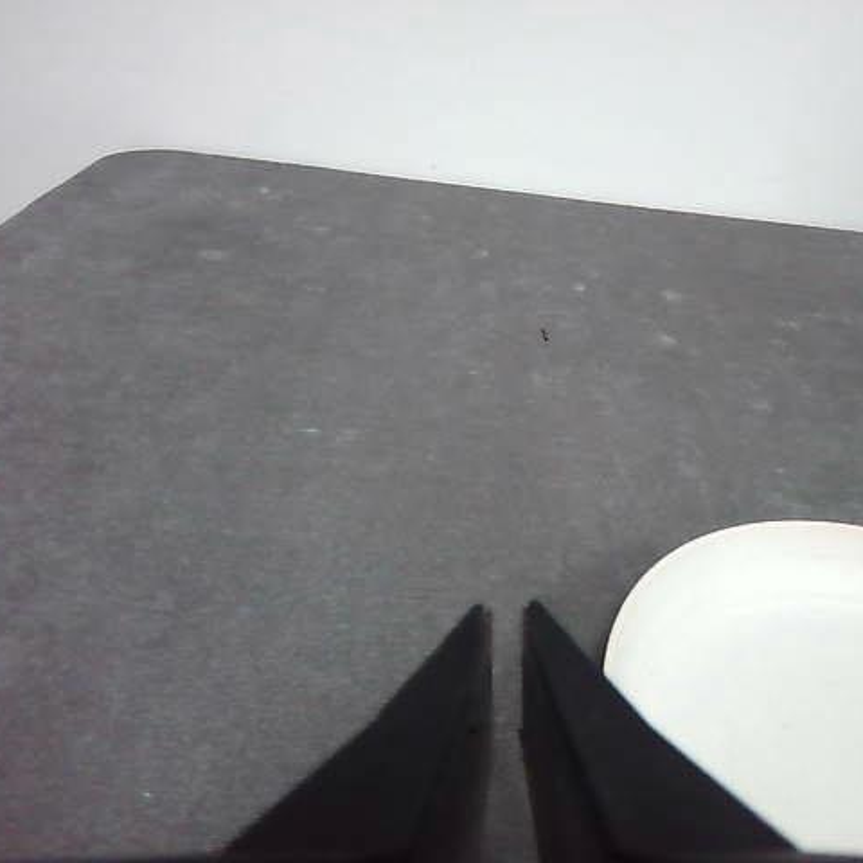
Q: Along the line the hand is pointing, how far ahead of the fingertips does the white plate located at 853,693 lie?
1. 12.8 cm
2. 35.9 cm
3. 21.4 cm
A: 1.
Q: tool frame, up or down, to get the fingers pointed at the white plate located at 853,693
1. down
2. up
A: 1.
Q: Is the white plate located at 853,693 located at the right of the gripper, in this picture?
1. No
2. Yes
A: 2.
